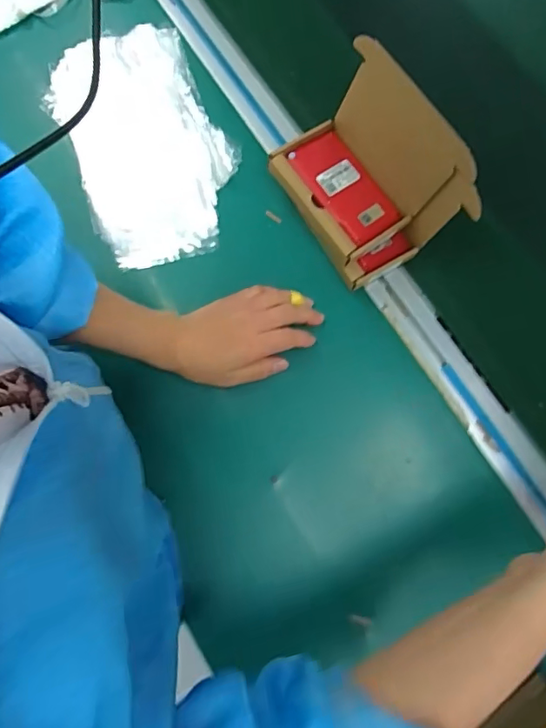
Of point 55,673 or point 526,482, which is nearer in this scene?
point 55,673

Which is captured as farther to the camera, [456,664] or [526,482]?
[526,482]

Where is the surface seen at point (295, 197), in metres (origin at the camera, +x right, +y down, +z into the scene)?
(0.022, -0.163, 0.491)

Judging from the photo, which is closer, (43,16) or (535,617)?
(535,617)

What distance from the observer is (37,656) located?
0.224 m

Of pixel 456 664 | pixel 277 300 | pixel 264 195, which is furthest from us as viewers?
pixel 264 195

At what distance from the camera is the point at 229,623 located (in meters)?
0.530

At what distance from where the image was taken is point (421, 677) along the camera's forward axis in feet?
1.103

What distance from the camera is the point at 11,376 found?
0.258 m

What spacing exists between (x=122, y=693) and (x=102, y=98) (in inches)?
21.08

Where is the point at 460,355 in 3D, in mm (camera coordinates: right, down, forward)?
(193, -14, 541)

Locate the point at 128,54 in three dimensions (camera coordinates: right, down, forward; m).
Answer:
(-0.161, -0.346, 0.550)

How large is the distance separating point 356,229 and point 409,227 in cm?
5.6

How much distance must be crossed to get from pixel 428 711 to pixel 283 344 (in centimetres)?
28.0

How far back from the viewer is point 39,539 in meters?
0.240

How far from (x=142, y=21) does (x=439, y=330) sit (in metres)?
0.487

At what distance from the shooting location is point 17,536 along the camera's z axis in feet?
0.762

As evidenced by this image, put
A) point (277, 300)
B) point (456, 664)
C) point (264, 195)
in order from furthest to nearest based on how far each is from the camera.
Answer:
point (264, 195) > point (277, 300) > point (456, 664)

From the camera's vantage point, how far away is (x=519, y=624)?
1.095 ft

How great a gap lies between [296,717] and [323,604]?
0.215 metres

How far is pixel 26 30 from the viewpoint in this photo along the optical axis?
1.895ft

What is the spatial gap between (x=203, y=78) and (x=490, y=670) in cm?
60.4

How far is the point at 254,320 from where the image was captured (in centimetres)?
49.2
